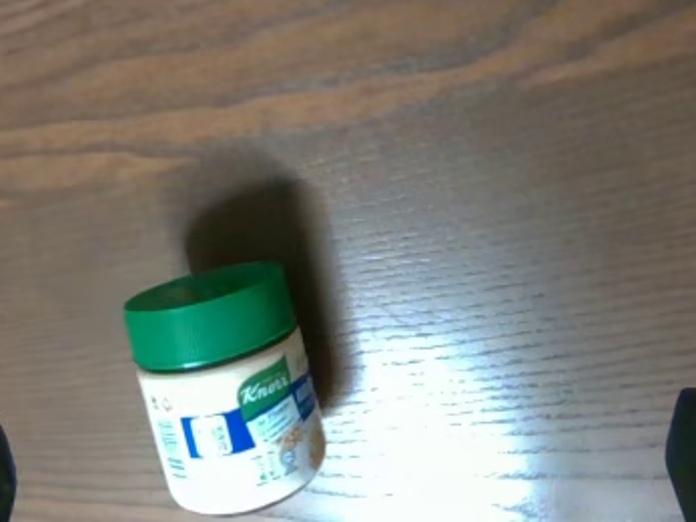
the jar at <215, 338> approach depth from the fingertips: 121 mm
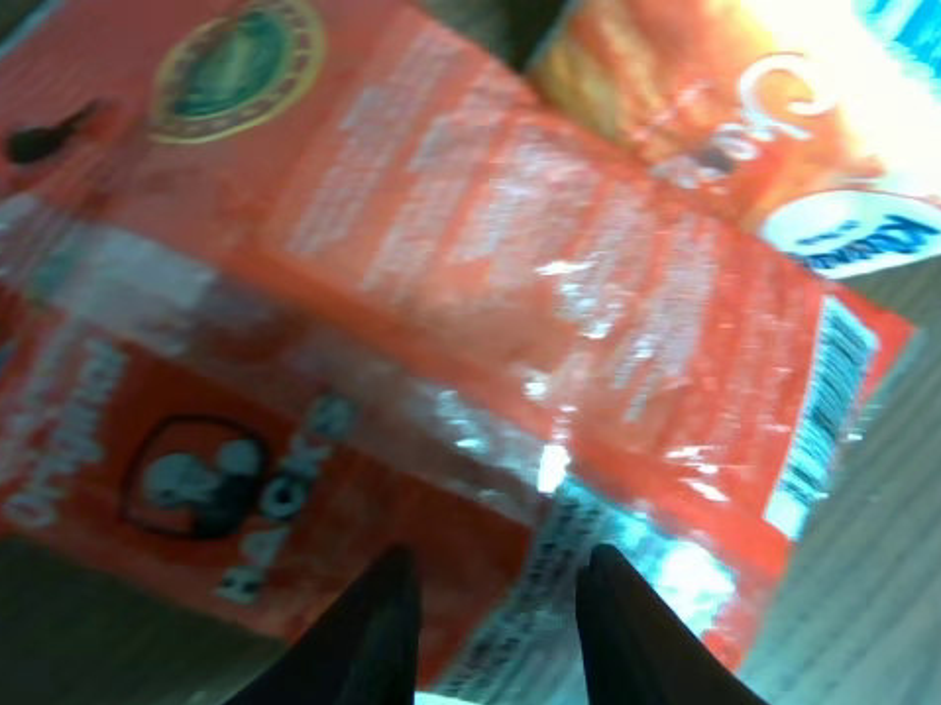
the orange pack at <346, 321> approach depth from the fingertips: 9 mm
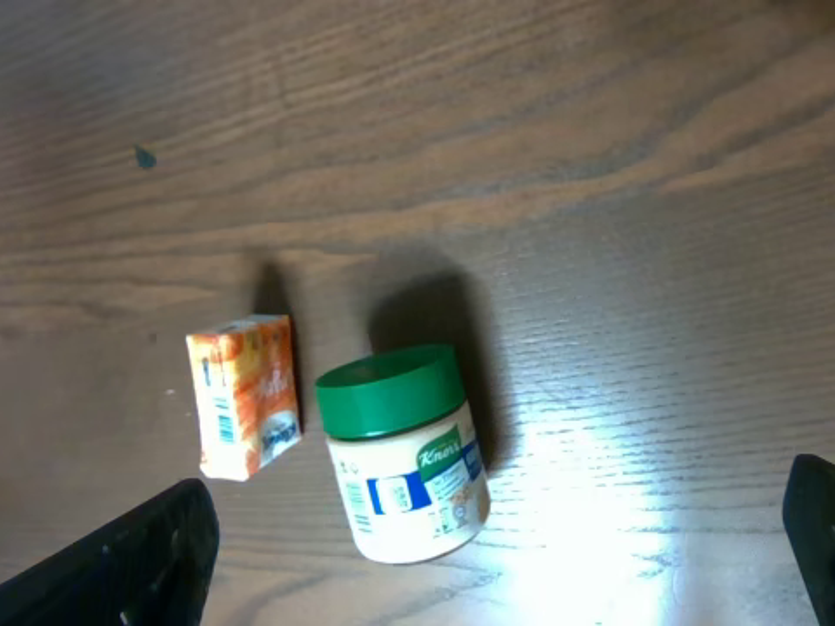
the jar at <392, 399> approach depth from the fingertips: 123 mm
